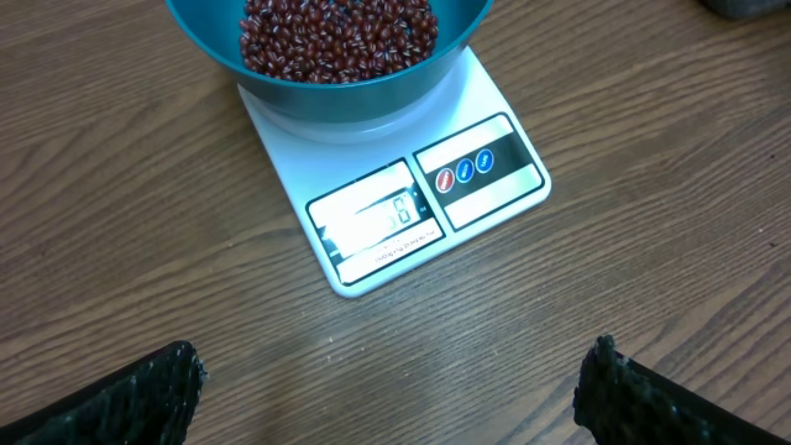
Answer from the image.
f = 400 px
Measured only along the gripper's pointing direction, how far away from the fingertips is the scale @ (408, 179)? In inches, please. A rough figure will do.
=> 6 inches
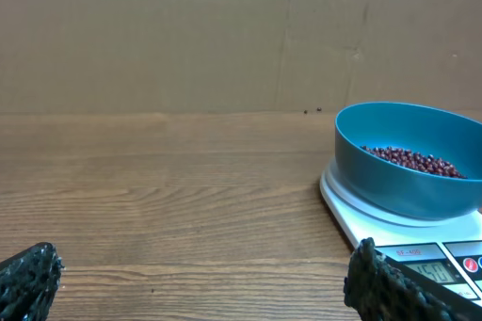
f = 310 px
Measured only along the gripper's pointing direction, how far away from the fingertips is the blue bowl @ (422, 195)? In inches, please. A rough figure will do.
=> 6 inches
